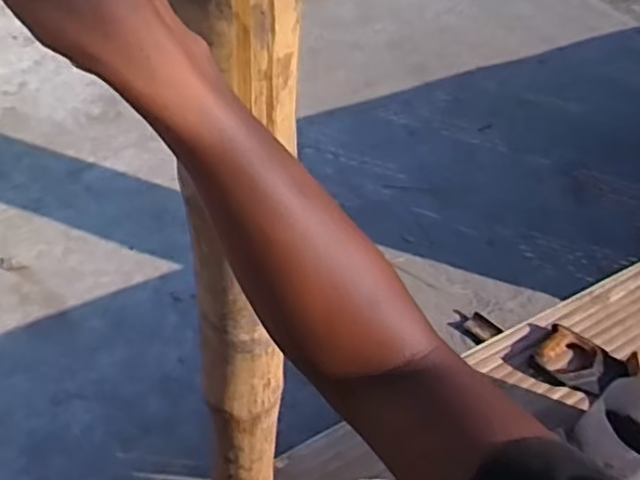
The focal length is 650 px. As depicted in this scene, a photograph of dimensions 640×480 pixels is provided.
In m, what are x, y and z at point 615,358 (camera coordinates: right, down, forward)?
(0.639, 0.256, 1.424)

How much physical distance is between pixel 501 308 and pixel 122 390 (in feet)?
4.557

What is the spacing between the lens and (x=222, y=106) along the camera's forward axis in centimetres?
31.5

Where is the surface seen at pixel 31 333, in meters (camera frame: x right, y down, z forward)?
(-1.011, 0.328, 2.262)

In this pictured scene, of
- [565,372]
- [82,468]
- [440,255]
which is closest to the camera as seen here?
[565,372]

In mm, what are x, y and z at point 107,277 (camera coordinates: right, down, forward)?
(-793, 139, 2410)

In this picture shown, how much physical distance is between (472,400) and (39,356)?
6.947 feet

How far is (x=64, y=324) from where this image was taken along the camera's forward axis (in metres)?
2.310

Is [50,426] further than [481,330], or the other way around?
[481,330]

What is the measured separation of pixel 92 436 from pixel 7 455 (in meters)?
0.257

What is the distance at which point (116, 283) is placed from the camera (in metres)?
2.417

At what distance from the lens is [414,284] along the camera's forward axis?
2.562 m

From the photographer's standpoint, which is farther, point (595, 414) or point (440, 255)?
point (440, 255)

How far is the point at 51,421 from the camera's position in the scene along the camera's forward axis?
6.680ft

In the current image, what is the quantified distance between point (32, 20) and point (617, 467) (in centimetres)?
122.8

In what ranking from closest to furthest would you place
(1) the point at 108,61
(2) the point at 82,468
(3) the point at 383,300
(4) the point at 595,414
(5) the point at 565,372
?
(1) the point at 108,61, (3) the point at 383,300, (4) the point at 595,414, (5) the point at 565,372, (2) the point at 82,468

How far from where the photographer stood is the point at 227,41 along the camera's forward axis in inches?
17.22

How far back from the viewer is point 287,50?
1.529 ft

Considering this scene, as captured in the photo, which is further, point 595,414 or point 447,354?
point 595,414

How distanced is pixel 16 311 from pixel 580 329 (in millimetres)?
1833

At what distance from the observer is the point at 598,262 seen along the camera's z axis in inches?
102.93

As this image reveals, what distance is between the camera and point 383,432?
371mm

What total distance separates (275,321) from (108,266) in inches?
85.81
